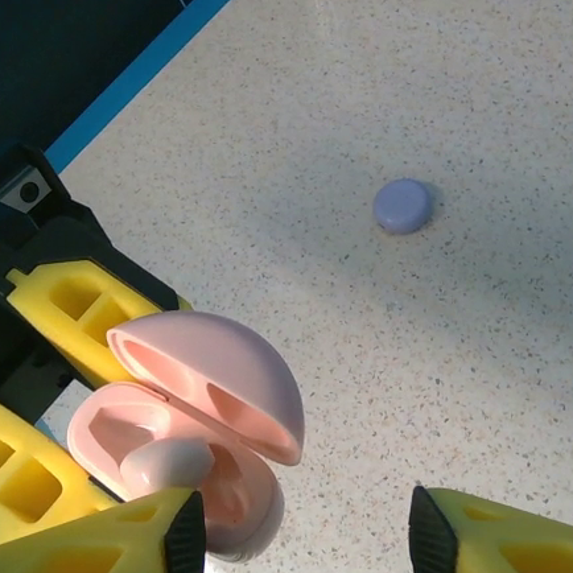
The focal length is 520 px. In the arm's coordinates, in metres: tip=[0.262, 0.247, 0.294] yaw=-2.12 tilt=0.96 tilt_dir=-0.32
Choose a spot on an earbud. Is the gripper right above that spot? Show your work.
Earbud: at (167, 464)
Spot straight below the gripper: (440, 558)
Error right in the image ≈ -0.024 m
Error up in the image ≈ 0.009 m
Image right, in the arm's axes = (cos(yaw), sin(yaw)) = (cos(-2.12), sin(-2.12)) = (-0.522, -0.853)
Image up, in the arm's axes = (-sin(yaw), cos(yaw)) = (0.853, -0.522)
Move = error right × image right + error up × image up = -0.024 × (-0.522, -0.853) + 0.009 × (0.853, -0.522) = (0.020, 0.016) m
New position = tip + move = (0.262, 0.247) + (0.020, 0.016) = (0.282, 0.263) m
Length of the move = √(0.020² + 0.016²) = 0.026 m
Lined up (within 0.02 m)? 0.026 ≥ 0.02, so no
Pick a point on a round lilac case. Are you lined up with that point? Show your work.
Round lilac case: at (403, 205)
Spot straight below the gripper: (440, 558)
Error right in the image ≈ 0.005 m (measured in the arm's xy plane; from this camera angle, the point appears left of the landing spot)
Error up in the image ≈ 0.268 m
Image right, in the arm's axes = (cos(yaw), sin(yaw)) = (cos(-2.12), sin(-2.12)) = (-0.522, -0.853)
Image up, in the arm's axes = (-sin(yaw), cos(yaw)) = (0.853, -0.522)
Move = error right × image right + error up × image up = 0.005 × (-0.522, -0.853) + 0.268 × (0.853, -0.522) = (0.226, -0.144) m
New position = tip + move = (0.262, 0.247) + (0.226, -0.144) = (0.488, 0.103) m
Length of the move = √(0.226² + (-0.144)²) = 0.268 m
Lined up (within 0.02 m)? 0.268 ≥ 0.02, so no
